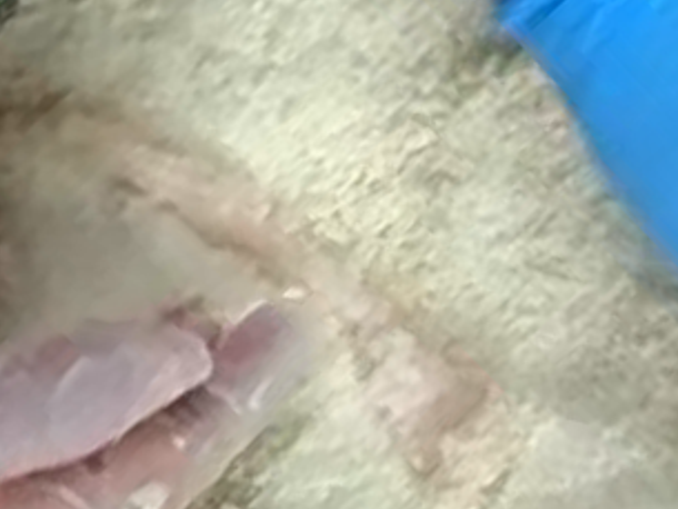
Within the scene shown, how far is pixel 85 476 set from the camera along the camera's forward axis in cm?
33.9

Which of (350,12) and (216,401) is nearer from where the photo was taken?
(216,401)

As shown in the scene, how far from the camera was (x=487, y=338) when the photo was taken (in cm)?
41.7

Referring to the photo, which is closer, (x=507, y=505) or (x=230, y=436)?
(x=230, y=436)

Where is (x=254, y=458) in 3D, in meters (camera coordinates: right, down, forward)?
(-0.022, 0.054, 0.412)

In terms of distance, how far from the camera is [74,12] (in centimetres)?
41.8

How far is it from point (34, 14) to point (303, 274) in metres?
0.099

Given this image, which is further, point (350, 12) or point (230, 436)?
point (350, 12)

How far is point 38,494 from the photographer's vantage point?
0.330 meters

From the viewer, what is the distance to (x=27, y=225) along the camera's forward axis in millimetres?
423

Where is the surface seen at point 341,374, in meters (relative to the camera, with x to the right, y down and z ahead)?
(0.001, 0.032, 0.417)

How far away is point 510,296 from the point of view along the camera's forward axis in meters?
0.415

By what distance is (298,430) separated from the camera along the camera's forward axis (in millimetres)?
415

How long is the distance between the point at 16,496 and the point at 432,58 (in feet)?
0.522

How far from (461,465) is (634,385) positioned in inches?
2.02

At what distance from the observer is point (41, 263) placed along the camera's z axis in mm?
424

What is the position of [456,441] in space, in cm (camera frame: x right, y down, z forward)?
(3.0, 4.8, 39.5)

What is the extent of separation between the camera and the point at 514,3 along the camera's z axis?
0.993ft

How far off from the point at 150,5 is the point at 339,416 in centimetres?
12.0

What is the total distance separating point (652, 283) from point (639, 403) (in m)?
0.032

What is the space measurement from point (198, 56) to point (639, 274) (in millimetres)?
129
